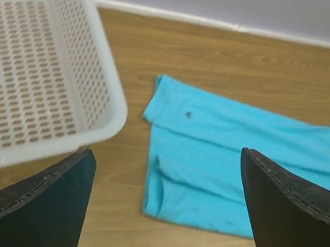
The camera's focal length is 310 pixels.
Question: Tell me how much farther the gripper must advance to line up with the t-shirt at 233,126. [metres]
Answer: About 0.227 metres.

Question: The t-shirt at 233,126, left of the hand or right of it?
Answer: Confirmed: right.

